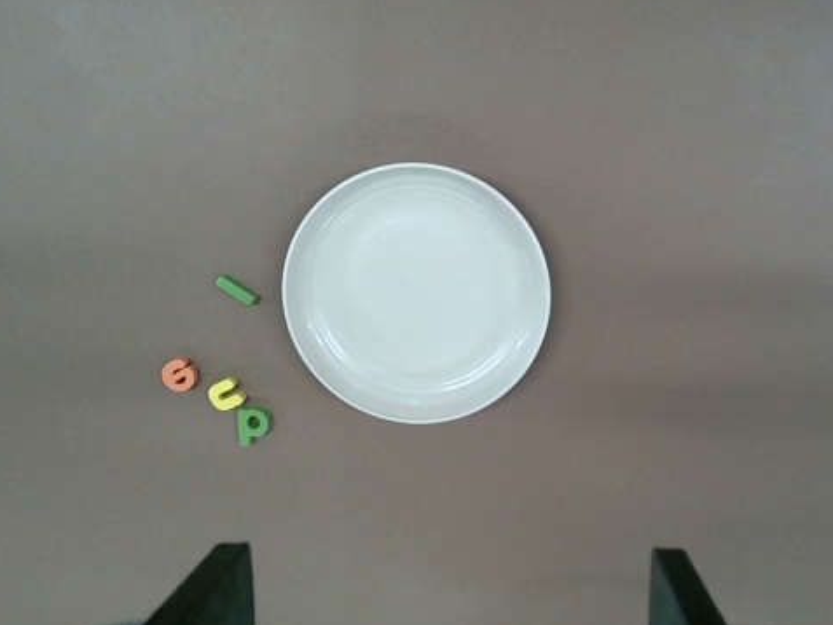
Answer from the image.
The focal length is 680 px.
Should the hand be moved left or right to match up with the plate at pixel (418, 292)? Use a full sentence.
With respect to the fingers, the plate at pixel (418, 292) is located on the left.
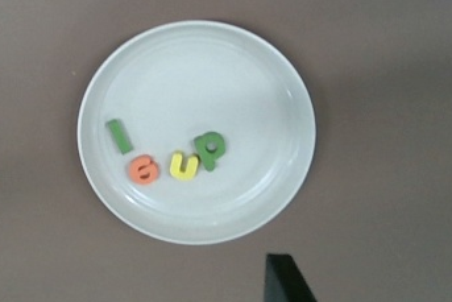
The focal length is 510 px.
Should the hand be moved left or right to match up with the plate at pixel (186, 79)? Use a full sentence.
With respect to the fingers, the plate at pixel (186, 79) is located on the right.
